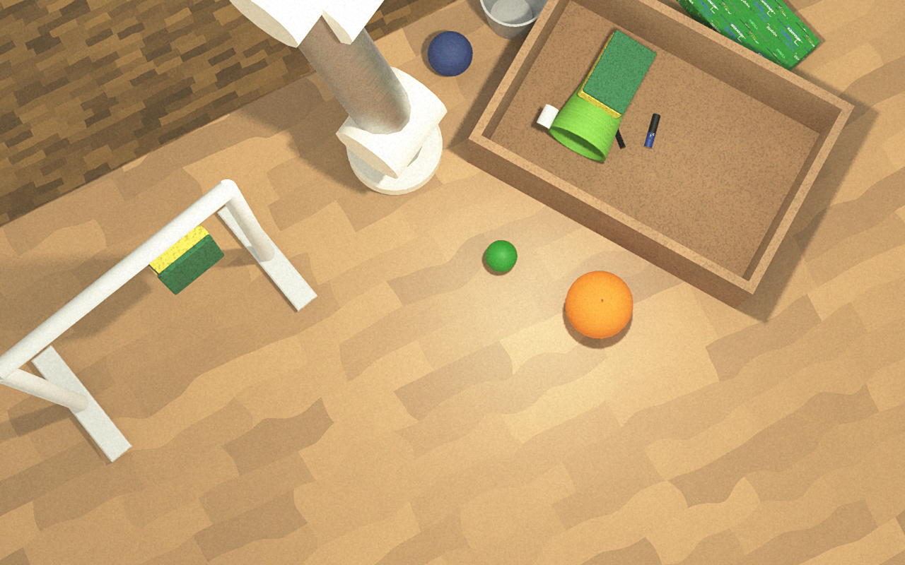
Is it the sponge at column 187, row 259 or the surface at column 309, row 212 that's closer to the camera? sponge at column 187, row 259
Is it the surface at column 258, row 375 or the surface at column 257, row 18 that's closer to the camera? surface at column 257, row 18
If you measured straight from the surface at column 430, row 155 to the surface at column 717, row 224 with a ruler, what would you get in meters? 0.37
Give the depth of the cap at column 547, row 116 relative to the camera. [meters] 1.98
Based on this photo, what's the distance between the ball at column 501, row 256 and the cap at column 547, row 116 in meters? 0.18
